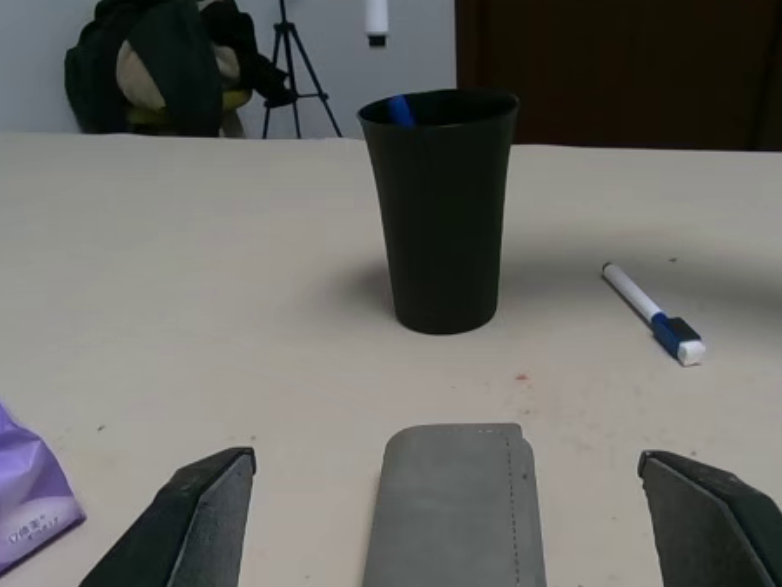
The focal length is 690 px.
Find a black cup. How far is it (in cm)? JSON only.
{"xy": [441, 168], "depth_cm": 32.0}
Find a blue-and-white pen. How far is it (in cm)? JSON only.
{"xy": [673, 333], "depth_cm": 34.2}
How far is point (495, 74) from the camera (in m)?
2.186
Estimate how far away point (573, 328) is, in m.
0.376
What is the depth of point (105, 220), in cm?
60.0
